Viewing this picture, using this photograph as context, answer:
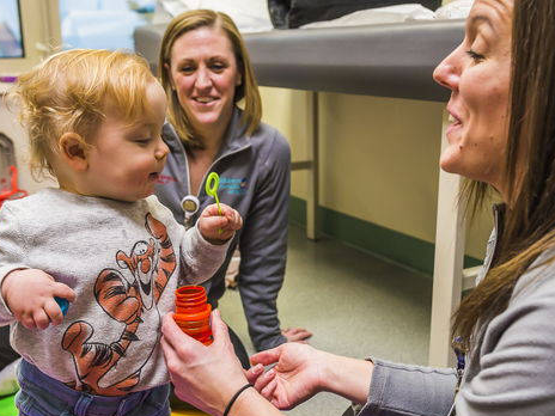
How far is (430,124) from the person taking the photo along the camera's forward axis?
2.04 meters

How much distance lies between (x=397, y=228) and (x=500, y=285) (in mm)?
1735

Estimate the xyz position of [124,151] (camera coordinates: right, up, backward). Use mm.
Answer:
(-206, 77, -759)

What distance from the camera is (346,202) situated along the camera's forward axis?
2.58 meters

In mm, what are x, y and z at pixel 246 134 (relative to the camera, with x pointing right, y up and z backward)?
(-82, 196, -1511)

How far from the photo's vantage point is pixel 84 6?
2.82 meters

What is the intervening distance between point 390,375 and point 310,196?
1.79m

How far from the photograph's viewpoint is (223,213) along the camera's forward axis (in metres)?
0.82

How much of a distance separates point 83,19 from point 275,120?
1.10m

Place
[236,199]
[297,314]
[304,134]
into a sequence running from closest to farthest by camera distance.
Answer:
[236,199] < [297,314] < [304,134]

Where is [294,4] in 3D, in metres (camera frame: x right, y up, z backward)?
(0.05, 0.62, -1.73)

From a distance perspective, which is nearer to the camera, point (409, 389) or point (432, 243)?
point (409, 389)

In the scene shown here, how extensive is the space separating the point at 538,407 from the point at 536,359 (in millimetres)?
40

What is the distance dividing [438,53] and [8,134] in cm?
205

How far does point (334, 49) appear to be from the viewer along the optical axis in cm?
136

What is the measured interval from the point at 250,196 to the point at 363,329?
61cm

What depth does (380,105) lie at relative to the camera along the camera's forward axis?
2261mm

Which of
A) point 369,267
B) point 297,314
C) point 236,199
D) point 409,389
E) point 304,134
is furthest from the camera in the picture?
point 304,134

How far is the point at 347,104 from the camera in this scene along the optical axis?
2456 mm

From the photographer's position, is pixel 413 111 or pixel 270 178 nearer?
pixel 270 178

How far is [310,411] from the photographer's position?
4.53 ft

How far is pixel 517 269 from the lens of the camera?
572 millimetres

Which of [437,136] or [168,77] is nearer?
[168,77]
